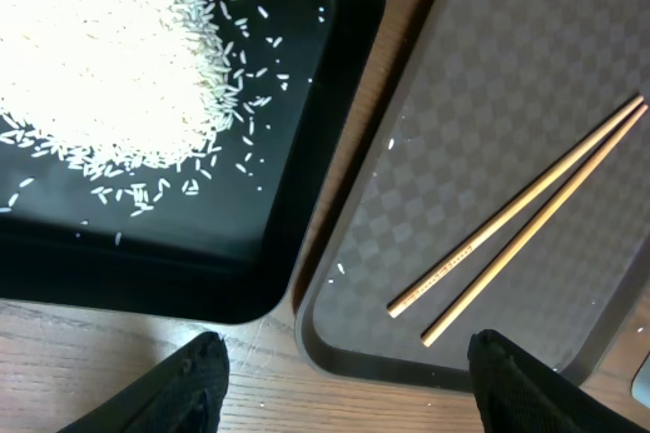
How far in front of the tool tip does the black tray seen at (201, 269) sit along the gripper's axis, ignoring sideways offset?
=> 4.8 inches.
so is the black tray seen at (201, 269) left of the tool tip or what
Yes or no?
=> Yes.
